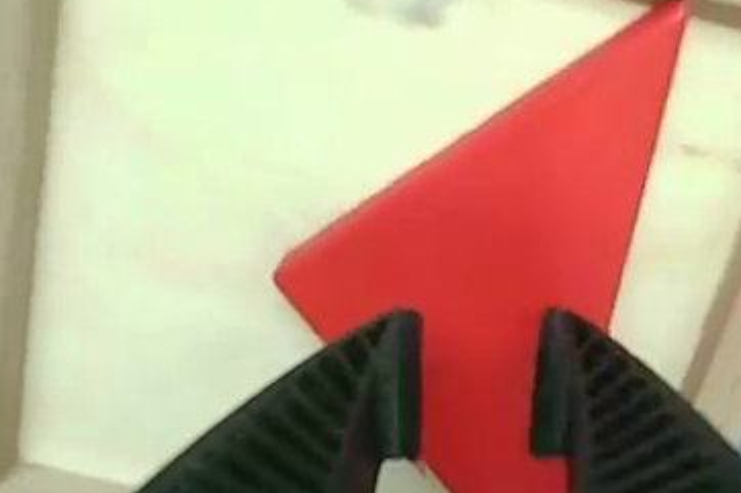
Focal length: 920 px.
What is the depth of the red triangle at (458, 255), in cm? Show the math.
Actual size ≈ 4.1 cm
Endpoints: (332, 223), (615, 296)
Size in pixels = √((615 - 332)² + (296 - 223)²) = 292 px
Distance from the camera = focal length × actual size / size in pixels = 920 × 4.1 / 292 = 12.9 cm
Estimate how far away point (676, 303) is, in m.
0.14
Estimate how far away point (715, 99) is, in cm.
12.6
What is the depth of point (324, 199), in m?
0.13
